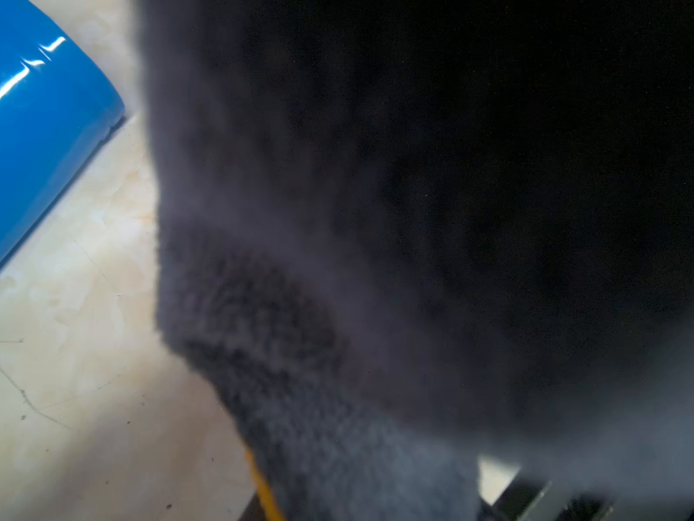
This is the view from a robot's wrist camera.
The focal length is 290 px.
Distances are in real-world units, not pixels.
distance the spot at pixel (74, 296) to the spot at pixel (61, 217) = 4 cm
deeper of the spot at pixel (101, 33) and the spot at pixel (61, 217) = the spot at pixel (101, 33)
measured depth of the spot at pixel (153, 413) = 11 cm
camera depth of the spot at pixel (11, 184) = 11 cm
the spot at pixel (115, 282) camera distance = 12 cm
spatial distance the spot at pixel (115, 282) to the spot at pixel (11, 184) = 5 cm
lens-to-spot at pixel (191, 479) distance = 11 cm
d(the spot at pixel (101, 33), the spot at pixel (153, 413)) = 20 cm
